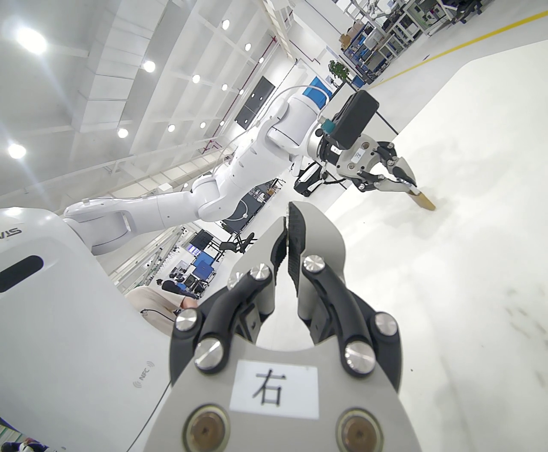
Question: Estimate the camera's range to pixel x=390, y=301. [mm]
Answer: 267mm

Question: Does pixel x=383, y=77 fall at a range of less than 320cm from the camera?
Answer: No

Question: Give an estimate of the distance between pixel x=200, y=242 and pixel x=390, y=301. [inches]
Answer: 199in

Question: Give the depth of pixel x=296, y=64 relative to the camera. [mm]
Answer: 5947mm

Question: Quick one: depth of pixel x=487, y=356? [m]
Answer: 0.15m

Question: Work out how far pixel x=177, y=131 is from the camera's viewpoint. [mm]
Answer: 5289mm

